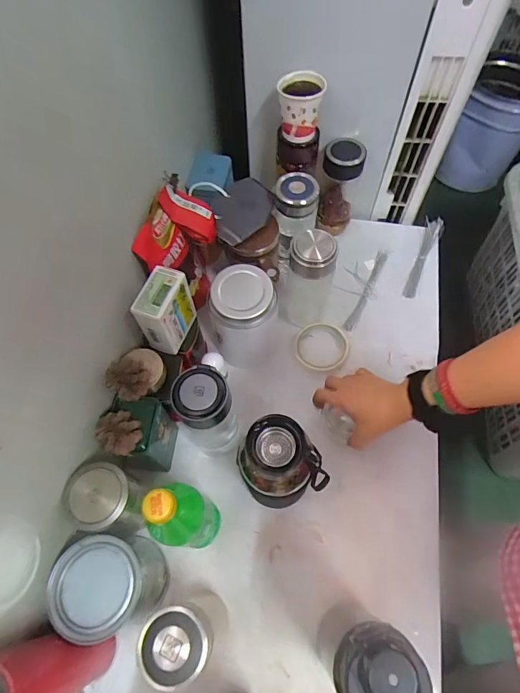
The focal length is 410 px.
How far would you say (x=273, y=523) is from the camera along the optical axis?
0.56 meters

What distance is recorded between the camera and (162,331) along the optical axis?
0.51 metres

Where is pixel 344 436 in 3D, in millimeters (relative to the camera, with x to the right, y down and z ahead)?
(120, 127, 578)

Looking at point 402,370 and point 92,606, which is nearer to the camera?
point 92,606

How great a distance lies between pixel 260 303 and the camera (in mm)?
548

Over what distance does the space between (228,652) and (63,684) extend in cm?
18.6

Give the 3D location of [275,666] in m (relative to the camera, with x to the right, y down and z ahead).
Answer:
(0.019, 0.386, 0.493)

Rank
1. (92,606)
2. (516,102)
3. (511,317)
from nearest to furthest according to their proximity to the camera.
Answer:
(92,606), (511,317), (516,102)

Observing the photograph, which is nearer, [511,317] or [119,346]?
[119,346]

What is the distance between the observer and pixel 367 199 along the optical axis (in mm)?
764

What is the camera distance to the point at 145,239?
0.55 m

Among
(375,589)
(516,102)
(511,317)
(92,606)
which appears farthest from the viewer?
(516,102)

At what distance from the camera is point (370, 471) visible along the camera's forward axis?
564 mm

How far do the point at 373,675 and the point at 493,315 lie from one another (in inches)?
38.50

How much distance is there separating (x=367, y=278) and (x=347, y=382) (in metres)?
0.26

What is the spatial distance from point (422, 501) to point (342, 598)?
16.0 centimetres

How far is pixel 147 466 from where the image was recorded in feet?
1.94

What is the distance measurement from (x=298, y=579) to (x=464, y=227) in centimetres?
123.1

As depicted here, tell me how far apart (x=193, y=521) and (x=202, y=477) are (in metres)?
0.16

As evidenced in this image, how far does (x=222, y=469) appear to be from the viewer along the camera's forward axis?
23.01 inches

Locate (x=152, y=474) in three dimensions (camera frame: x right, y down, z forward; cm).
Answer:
(-15.5, 18.5, 59.0)

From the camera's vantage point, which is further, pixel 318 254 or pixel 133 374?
pixel 318 254

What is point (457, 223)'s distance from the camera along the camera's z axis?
134.2 centimetres
